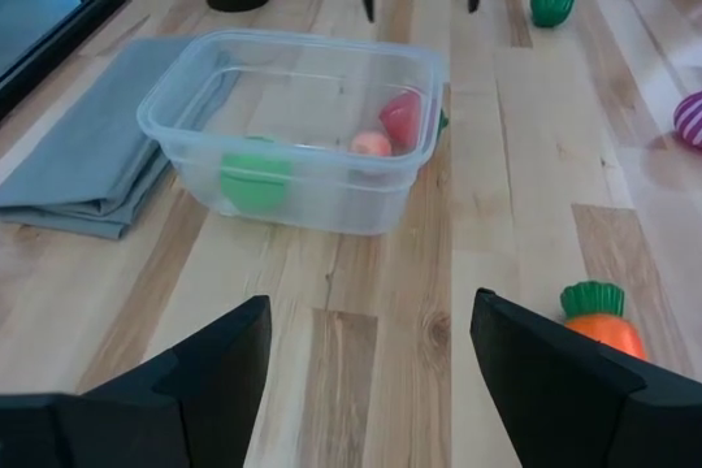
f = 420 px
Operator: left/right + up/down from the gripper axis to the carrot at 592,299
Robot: 5 inches right, 2 inches down
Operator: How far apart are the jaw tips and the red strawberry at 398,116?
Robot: 9 inches
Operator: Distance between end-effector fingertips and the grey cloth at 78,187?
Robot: 11 inches
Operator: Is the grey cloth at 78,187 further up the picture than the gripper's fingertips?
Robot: yes
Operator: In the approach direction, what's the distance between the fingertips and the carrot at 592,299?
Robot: 4 inches
